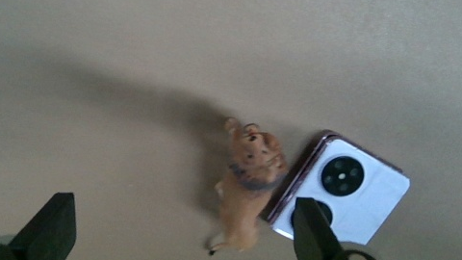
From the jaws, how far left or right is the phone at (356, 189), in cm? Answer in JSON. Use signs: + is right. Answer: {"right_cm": 11.4}
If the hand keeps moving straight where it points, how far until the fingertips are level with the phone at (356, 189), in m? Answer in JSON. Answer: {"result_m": 0.097}
